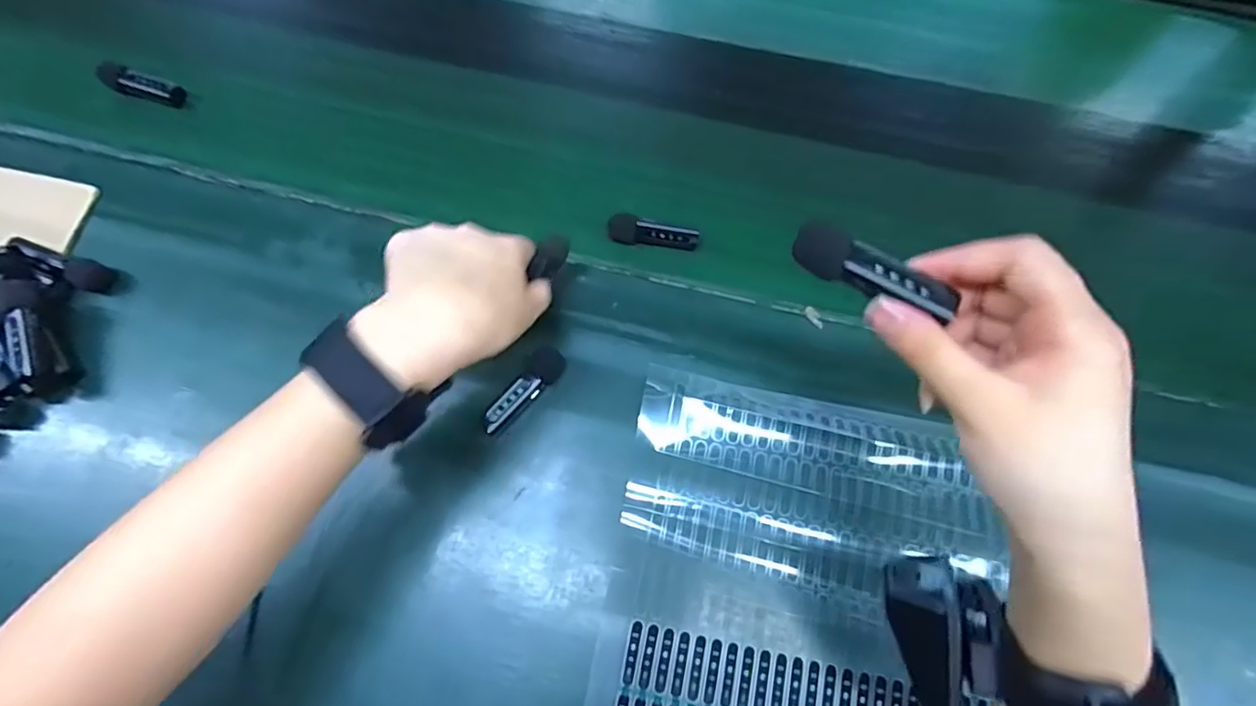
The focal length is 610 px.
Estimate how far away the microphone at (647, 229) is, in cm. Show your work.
Opposite edges: (606, 224), (697, 246)
Physical size across the view ≈ 6.5 cm
Apparent size = sqrt((697 - 606)^2 + (246 - 224)^2) = 94 px
Depth = focal length * physical size / apparent size = 610 * 6.5 / 94 = 42.2 cm
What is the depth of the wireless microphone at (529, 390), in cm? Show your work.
Opposite edges: (559, 352), (483, 428)
Physical size across the view ≈ 6.6 cm
Apparent size = sqrt((559 - 483)^2 + (428 - 352)^2) = 107 px
Depth = focal length * physical size / apparent size = 610 * 6.6 / 107 = 37.6 cm
